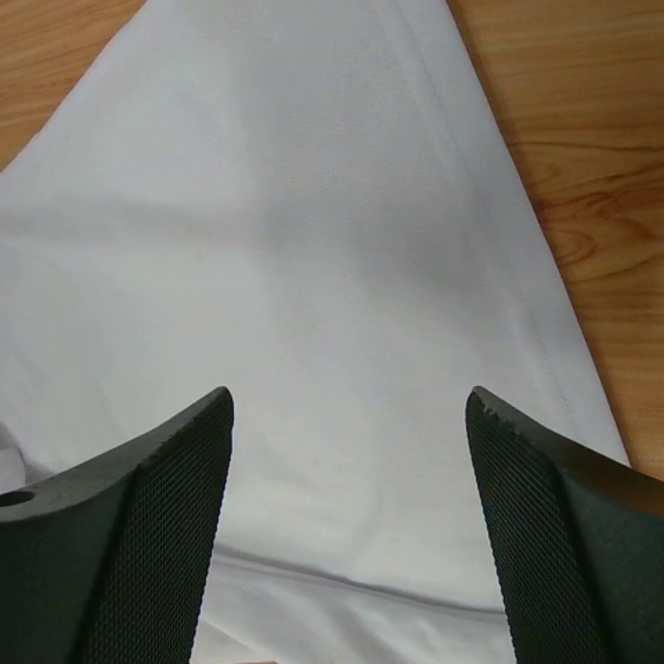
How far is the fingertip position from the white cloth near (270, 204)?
3 inches.
